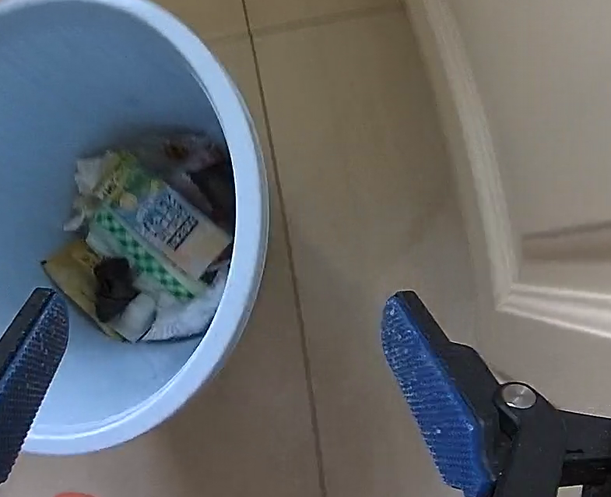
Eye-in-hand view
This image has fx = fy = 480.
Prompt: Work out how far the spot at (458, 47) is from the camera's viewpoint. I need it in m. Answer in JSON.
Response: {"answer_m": 0.324}

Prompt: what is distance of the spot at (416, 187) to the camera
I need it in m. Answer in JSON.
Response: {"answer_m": 0.452}

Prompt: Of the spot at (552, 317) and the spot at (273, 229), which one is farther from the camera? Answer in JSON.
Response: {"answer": "spot at (273, 229)"}

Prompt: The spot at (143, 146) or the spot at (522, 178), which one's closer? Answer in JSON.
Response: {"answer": "spot at (522, 178)"}

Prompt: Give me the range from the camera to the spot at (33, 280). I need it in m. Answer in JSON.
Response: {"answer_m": 0.352}

